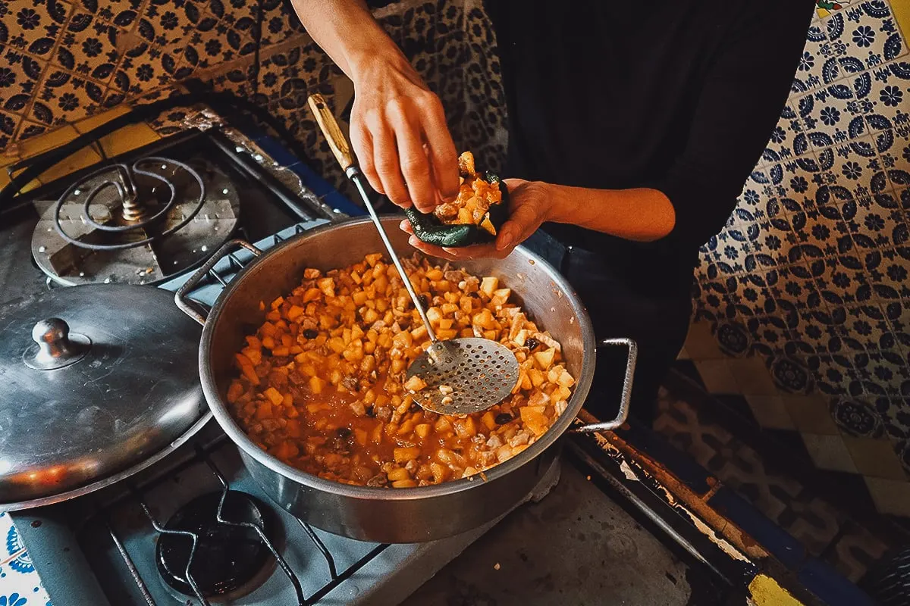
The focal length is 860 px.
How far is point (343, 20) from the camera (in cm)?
97.2
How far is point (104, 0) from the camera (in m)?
1.248
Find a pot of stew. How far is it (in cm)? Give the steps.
Position in the image: (361, 398)
Edges: (201, 354), (627, 413)
Size in pixels = sqrt((627 - 201)^2 + (413 - 354)^2) = 430 px
Actual size: about 47.8 cm
Depth = focal length * actual size / size in pixels = 860 * 47.8 / 430 = 95.6 cm
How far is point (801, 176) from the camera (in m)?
1.445
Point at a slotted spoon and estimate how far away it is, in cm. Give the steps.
Position in the image: (447, 359)
Edges: (311, 97), (483, 408)
Size in pixels = sqrt((483 - 311)^2 + (408 - 97)^2) = 355 px
Actual size: about 39.6 cm
Depth = focal length * actual size / size in pixels = 860 * 39.6 / 355 = 95.9 cm
